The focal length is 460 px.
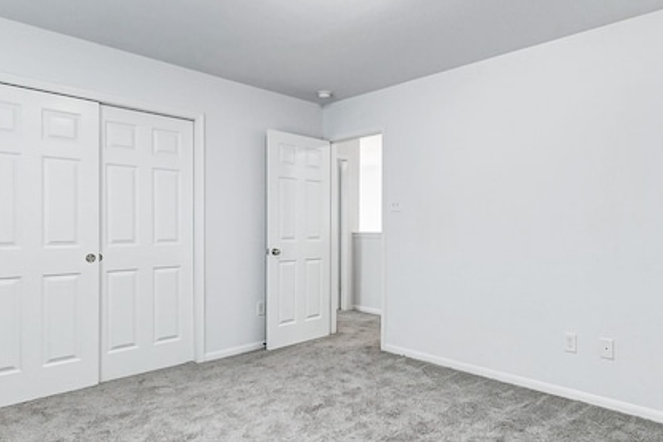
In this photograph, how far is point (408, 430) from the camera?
8.12 ft

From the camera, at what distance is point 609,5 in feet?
8.14

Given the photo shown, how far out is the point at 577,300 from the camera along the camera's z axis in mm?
2824

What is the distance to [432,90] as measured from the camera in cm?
375

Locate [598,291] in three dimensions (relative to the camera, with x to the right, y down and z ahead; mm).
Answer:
(1690, 444, 2732)

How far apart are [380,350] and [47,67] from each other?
3.27 m

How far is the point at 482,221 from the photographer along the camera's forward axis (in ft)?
11.1

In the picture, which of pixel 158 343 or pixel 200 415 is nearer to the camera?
pixel 200 415

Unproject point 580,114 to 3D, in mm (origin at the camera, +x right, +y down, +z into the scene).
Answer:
(1611, -685, 2829)

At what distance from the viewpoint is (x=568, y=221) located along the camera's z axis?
288cm

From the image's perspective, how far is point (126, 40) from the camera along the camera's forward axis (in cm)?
332

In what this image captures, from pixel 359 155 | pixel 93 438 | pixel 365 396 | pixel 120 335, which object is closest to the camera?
pixel 93 438

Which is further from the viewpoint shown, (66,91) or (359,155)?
(359,155)

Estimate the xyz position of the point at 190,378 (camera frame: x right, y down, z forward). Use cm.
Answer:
(-102, 117, 347)

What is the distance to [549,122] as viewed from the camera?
2995 mm

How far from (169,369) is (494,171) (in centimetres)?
295

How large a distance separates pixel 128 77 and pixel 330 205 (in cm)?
209

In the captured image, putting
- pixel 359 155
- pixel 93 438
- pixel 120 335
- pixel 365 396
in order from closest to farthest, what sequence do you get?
1. pixel 93 438
2. pixel 365 396
3. pixel 120 335
4. pixel 359 155

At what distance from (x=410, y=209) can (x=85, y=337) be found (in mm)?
2632

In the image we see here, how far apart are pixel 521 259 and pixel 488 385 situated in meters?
0.93

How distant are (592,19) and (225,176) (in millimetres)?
2981

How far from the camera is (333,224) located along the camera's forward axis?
15.7 feet

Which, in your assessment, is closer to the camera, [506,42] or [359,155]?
[506,42]
